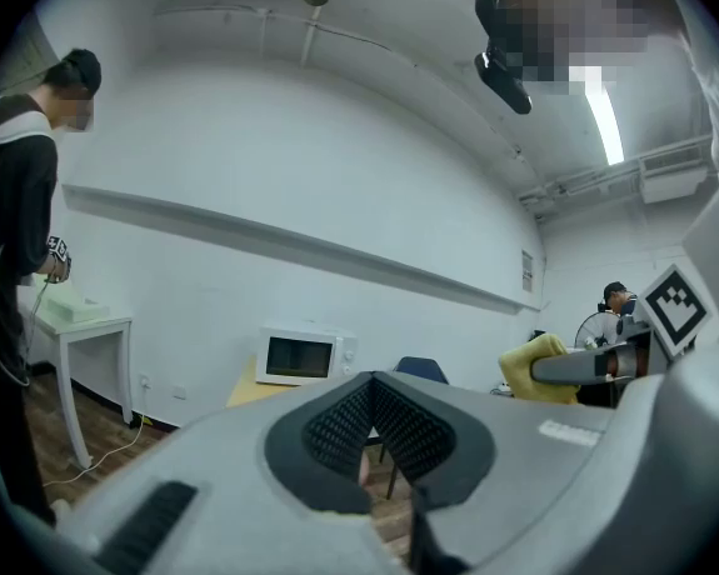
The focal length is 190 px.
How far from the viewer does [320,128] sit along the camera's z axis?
1.129 m

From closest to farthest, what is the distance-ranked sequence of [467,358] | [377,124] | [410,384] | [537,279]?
[410,384] → [377,124] → [467,358] → [537,279]

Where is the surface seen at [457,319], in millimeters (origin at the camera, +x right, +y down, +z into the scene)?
(965, 320, 1733)

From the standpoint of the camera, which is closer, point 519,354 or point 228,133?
point 519,354

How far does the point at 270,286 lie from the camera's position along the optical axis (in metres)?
1.146

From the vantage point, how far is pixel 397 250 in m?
1.302

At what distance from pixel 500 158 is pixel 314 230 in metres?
2.354

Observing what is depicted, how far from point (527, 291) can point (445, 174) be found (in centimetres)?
195.0

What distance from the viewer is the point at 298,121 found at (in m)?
1.067

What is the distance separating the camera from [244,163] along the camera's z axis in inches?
37.08

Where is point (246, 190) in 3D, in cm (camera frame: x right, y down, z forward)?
(-67.0, -57.3, 95.3)

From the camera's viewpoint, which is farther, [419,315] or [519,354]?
[419,315]

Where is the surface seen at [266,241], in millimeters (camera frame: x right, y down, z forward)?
(-609, -299, 1153)

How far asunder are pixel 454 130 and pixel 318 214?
6.000ft

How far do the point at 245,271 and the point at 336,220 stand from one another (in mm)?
666

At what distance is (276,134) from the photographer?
39.87 inches

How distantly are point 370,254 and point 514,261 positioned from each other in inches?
78.75

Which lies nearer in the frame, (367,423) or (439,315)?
(367,423)

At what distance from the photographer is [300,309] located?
1.208m

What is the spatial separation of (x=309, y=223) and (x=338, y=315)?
643 mm

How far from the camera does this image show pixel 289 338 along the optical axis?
0.758 metres

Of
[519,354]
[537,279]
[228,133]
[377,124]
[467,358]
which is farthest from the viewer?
[537,279]

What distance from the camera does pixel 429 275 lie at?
60.86 inches
